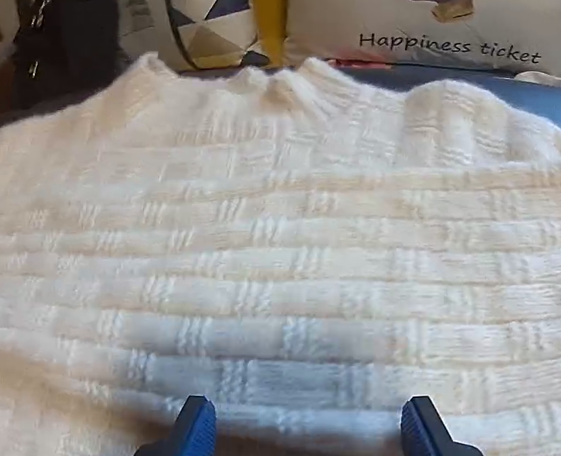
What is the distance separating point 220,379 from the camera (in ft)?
0.454

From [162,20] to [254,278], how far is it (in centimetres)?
67.9

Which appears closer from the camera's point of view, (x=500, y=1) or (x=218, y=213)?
(x=218, y=213)

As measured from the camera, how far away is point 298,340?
13.9 cm

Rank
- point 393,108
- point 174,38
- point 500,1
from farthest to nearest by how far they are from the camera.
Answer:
point 174,38 → point 500,1 → point 393,108

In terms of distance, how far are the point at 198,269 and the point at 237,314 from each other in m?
0.027

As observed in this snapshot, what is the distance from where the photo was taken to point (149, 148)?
0.250m

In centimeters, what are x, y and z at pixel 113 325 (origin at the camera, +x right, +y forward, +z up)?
(-6.4, 15.4, -3.5)

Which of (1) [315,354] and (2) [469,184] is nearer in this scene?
(1) [315,354]

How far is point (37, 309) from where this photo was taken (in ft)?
0.539

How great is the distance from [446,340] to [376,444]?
40mm

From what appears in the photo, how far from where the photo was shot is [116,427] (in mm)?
145

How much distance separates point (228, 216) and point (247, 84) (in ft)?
0.419

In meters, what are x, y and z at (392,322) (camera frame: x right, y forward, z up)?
(0.036, 0.136, -0.030)

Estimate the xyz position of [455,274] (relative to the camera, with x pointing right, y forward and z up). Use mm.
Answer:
(62, 146, -16)

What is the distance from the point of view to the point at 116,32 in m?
0.701

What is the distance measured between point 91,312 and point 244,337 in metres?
0.065

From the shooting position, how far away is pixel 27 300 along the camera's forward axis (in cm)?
16.8

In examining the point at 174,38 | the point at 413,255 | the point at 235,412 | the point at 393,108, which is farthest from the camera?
the point at 174,38

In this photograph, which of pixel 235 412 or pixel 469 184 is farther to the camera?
pixel 469 184

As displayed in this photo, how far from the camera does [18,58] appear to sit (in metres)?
0.738

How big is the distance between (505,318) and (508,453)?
4.7cm

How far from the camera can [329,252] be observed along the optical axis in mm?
160
